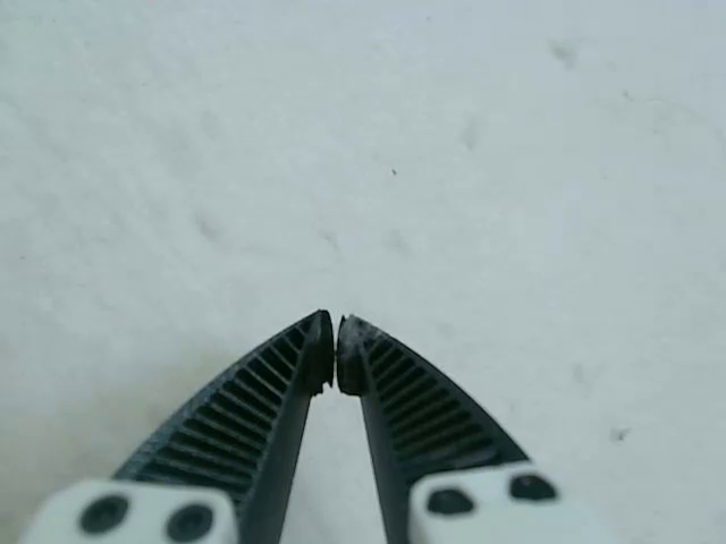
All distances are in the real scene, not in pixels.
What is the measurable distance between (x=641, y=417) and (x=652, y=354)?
0.03 meters

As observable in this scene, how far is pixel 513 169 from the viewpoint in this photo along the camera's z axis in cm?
21.0

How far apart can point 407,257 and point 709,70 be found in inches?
7.55

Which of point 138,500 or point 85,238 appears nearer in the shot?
point 138,500

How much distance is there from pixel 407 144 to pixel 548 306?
82 millimetres

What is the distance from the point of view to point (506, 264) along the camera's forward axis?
0.645 ft

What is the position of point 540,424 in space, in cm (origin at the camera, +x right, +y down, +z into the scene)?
(6.4, 5.6, 18.1)

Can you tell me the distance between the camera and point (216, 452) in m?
0.09

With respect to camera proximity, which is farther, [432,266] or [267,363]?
[432,266]

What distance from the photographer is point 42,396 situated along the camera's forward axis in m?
0.15

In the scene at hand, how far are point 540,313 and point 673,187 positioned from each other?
3.66 inches

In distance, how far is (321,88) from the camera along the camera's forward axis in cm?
20.2

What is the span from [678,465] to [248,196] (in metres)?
0.18

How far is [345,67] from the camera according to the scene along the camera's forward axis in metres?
0.21

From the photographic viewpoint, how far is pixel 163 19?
0.20 meters

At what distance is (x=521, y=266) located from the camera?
198mm

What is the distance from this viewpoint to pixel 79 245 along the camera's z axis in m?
0.17

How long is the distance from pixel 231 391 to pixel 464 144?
143mm

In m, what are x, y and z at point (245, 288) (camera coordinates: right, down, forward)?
(-0.037, 0.008, 0.173)

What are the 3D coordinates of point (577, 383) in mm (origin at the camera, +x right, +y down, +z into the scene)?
(80, 44, 188)

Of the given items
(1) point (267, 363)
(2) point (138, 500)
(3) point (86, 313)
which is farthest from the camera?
(3) point (86, 313)

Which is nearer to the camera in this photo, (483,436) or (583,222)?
(483,436)

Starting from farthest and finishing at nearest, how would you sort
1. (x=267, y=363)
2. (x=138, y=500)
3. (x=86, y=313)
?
(x=86, y=313), (x=267, y=363), (x=138, y=500)
